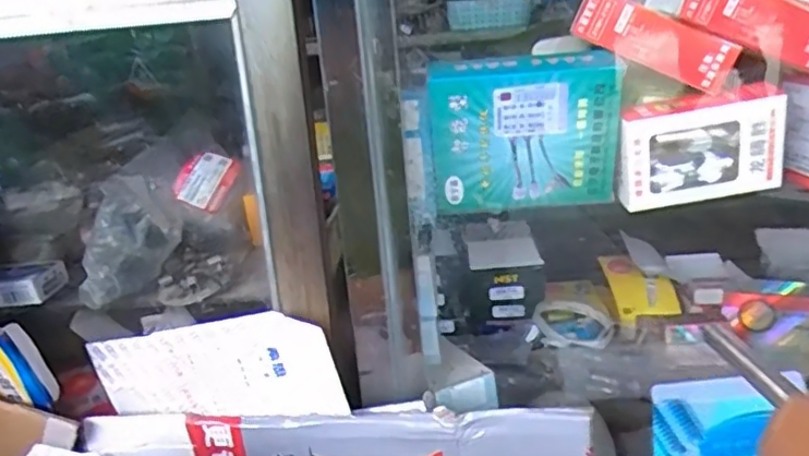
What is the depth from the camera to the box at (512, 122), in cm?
49.4
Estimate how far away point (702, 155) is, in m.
0.475
